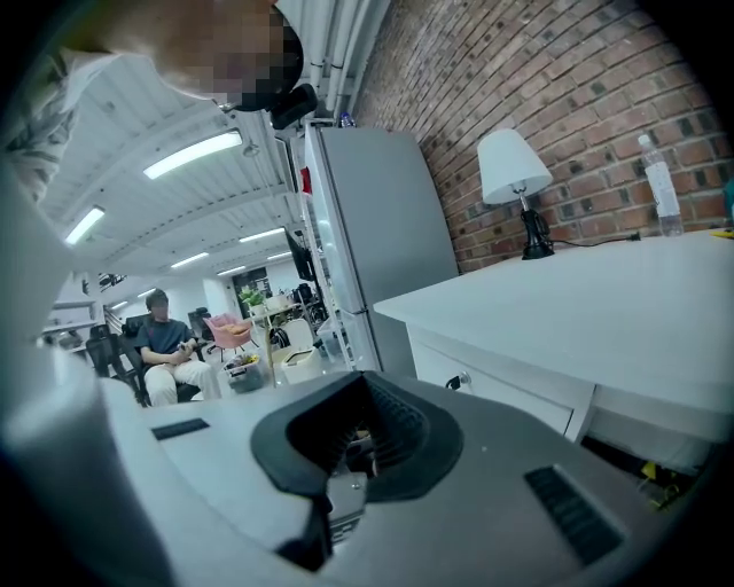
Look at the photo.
Looking at this photo, what's the depth of pixel <305, 351>, in millimetres?
Roughly 1221 mm.
Which lies at a shorter distance from the camera: pixel <371, 257> or pixel <250, 282>?
Pixel <371, 257>.
How far apart are the tall grey refrigerator at <385, 218> and pixel <315, 134> in real space, point to point, in millimetres?
Roughly 480 mm.
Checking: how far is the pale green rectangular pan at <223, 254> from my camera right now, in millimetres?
Not visible.
